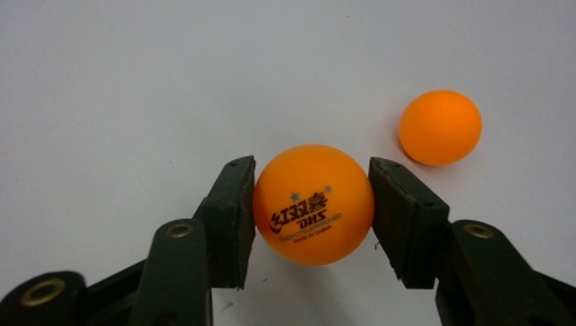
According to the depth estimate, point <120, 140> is 15.2 cm from the camera.
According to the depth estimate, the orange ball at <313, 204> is 7.0 cm from the camera.
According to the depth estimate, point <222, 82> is 17.6 cm from the camera.
